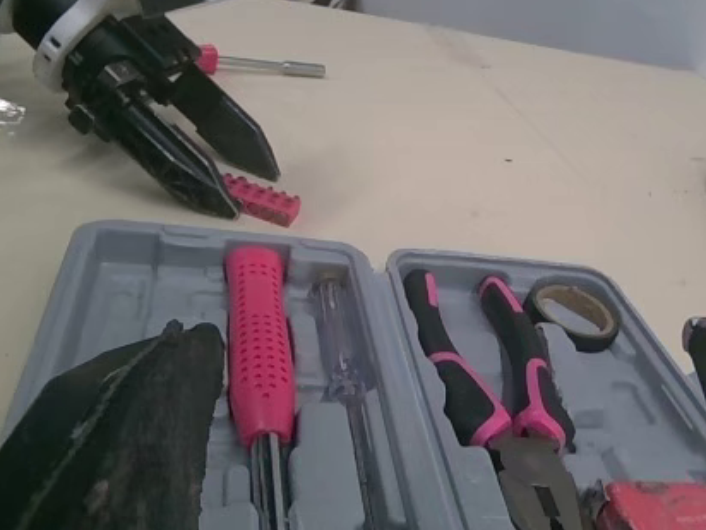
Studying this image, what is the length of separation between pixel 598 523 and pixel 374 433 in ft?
0.26

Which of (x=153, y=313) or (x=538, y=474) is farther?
(x=153, y=313)

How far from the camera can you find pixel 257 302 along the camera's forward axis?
25.7cm

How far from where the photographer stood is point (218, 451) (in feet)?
0.70

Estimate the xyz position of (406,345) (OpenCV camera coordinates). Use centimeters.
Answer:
(2.1, 3.1, 26.1)

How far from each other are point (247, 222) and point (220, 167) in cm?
4.8

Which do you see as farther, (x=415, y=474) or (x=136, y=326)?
(x=136, y=326)

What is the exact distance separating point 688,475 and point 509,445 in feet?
0.24

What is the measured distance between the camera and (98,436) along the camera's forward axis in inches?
2.57

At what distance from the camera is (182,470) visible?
0.274 ft

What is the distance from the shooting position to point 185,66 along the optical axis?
35.3 centimetres

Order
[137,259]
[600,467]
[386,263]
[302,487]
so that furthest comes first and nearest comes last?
[386,263]
[137,259]
[600,467]
[302,487]

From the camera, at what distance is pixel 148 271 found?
0.919 feet

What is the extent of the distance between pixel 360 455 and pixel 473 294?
0.12 m

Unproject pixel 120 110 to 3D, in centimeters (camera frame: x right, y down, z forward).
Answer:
(-10.9, -7.2, 32.6)

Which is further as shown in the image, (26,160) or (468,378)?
(26,160)

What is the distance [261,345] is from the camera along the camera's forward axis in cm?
23.8

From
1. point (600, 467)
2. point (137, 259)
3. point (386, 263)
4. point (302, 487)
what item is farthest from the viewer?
point (386, 263)

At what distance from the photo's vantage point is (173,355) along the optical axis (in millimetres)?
85

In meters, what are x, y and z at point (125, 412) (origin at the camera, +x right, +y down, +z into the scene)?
(-0.023, 0.015, 0.069)

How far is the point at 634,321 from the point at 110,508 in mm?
286

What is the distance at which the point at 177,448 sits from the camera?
0.269 feet

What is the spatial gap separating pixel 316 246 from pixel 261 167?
95 millimetres
